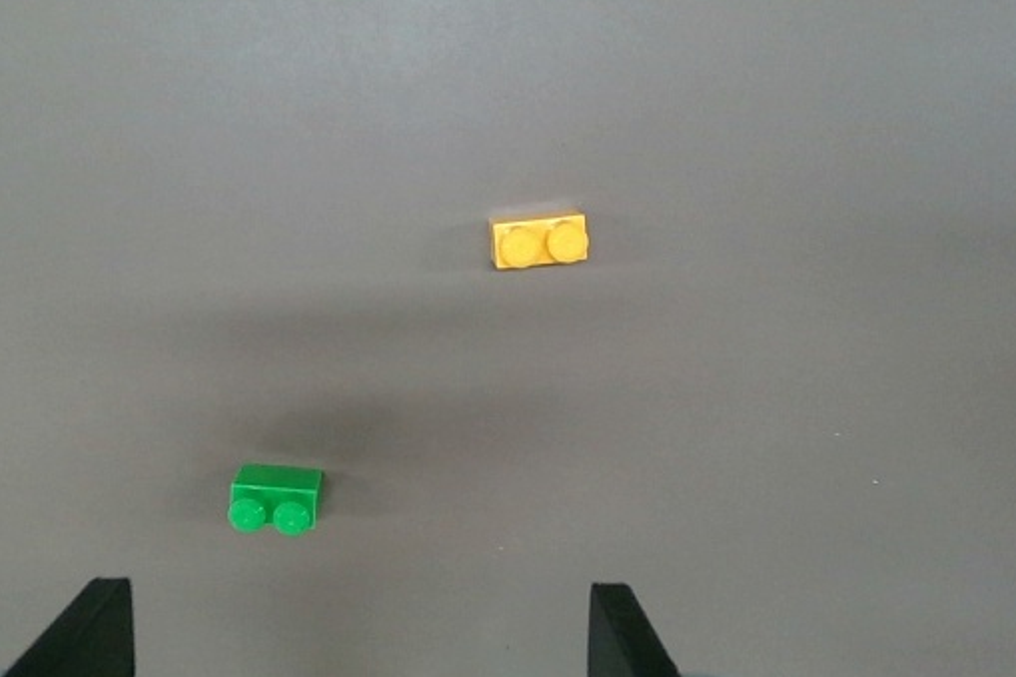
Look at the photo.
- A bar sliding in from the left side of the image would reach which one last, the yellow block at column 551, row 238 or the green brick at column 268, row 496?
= the yellow block
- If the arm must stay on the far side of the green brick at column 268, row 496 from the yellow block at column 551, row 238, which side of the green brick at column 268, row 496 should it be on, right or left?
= left
